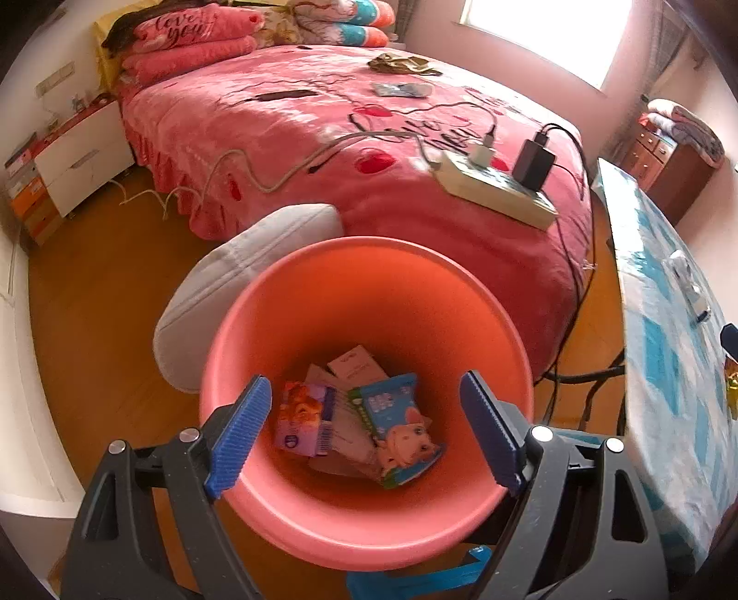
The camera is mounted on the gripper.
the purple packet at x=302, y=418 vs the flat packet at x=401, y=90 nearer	The purple packet.
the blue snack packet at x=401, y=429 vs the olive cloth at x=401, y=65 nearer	The blue snack packet.
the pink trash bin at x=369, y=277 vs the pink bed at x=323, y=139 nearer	The pink trash bin.
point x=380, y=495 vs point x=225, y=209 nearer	Point x=380, y=495.
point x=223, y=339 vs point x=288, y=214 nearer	Point x=223, y=339.
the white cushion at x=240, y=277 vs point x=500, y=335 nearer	Point x=500, y=335.
